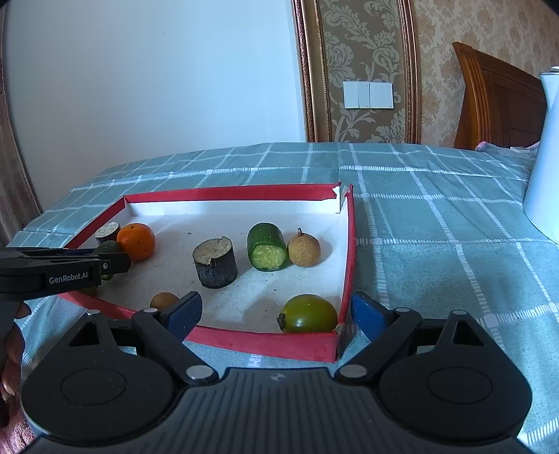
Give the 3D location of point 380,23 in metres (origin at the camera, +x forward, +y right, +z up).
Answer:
(0.576, 0.325, 0.660)

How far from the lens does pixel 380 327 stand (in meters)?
0.095

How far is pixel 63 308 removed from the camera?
7.89 inches

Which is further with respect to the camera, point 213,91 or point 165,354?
point 213,91

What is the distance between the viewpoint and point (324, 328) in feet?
0.466

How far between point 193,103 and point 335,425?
2.965 ft

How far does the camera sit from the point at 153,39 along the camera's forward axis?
618mm

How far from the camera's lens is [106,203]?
430mm

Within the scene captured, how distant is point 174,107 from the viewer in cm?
75.8

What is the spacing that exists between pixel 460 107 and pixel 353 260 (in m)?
1.038

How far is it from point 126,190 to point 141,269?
312 millimetres

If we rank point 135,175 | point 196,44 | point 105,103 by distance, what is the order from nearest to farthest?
point 135,175
point 196,44
point 105,103

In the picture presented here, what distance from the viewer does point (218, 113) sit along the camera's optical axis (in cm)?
78.5

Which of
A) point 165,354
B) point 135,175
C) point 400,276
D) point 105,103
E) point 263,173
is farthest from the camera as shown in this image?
point 105,103

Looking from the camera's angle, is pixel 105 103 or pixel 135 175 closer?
pixel 135 175

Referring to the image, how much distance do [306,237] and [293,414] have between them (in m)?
0.178

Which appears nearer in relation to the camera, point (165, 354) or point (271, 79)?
point (165, 354)

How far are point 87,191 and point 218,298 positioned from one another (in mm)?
549

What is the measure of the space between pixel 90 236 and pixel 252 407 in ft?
1.113

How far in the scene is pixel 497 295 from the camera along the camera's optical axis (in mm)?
160

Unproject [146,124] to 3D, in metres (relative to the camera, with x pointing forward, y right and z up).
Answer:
(0.776, -0.455, 0.378)

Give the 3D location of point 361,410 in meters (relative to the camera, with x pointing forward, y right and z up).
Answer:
(0.043, 0.017, -0.036)

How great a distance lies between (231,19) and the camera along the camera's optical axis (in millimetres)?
617
